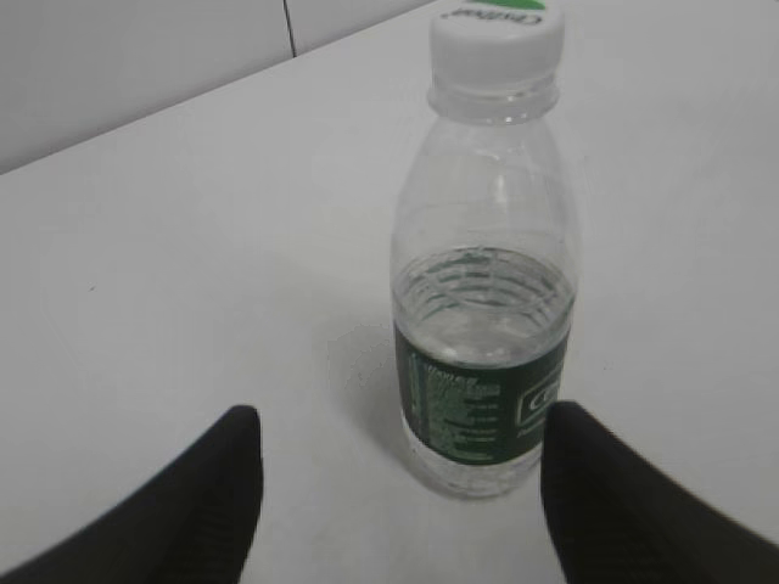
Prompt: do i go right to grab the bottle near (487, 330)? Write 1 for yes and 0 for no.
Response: 1

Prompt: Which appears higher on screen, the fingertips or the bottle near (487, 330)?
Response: the bottle near (487, 330)

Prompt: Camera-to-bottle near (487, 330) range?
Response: 0.184 m

